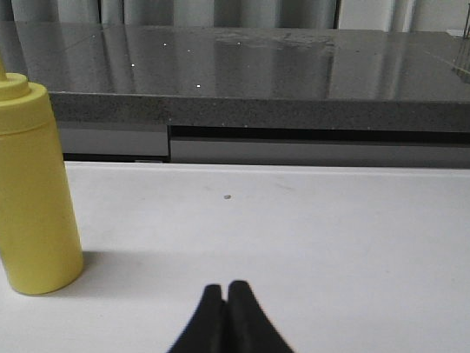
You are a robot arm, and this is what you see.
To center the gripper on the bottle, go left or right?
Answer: Left.
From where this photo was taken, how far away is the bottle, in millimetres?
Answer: Roughly 289 mm.
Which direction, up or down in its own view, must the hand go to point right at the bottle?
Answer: Up.
